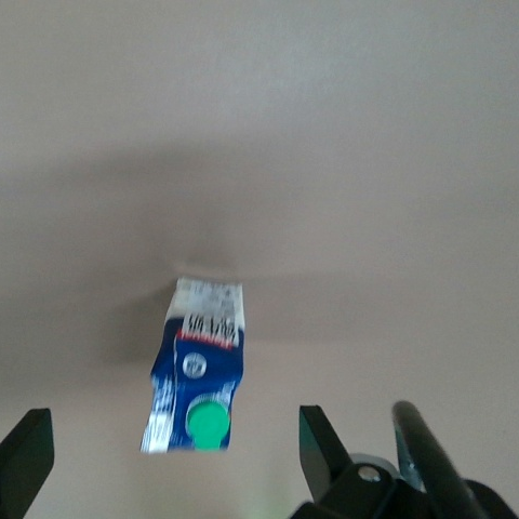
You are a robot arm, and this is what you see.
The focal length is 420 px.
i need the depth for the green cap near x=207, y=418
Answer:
That's 30 cm.
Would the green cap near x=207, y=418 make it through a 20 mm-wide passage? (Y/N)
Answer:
N
